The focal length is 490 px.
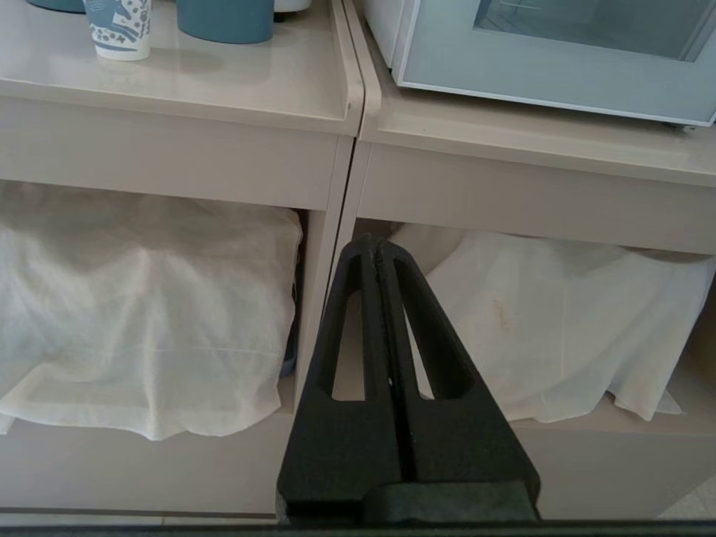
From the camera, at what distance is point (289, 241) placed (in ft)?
2.532

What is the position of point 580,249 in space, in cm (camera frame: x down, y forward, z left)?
(-2.8, 72.8, -32.5)

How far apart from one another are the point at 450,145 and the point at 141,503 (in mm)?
891

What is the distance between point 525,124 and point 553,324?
1.229 feet

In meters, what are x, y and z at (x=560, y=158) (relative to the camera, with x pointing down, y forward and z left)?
(-0.109, 0.492, -0.200)

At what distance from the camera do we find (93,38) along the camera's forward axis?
0.468 metres

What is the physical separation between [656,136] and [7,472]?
1108 mm

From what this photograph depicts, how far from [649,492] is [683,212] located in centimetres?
76.0

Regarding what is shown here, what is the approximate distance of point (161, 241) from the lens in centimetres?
68.7

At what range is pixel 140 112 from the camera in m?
0.428

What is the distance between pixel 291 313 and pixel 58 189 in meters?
0.413

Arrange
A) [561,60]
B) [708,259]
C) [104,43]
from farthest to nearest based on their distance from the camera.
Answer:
[708,259]
[561,60]
[104,43]

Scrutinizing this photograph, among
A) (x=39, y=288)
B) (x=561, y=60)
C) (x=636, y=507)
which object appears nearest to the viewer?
(x=561, y=60)

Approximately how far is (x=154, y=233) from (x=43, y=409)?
1.012 ft

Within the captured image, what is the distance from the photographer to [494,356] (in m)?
0.804

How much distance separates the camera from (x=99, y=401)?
0.706m

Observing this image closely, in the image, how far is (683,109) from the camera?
569mm

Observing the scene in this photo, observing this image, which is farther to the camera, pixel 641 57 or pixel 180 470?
pixel 180 470

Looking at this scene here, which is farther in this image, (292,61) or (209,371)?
(209,371)

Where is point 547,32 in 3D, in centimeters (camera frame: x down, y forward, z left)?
(-23.9, 50.4, -19.2)

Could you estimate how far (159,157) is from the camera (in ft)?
1.514

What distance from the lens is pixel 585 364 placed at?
817mm

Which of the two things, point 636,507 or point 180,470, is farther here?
point 636,507
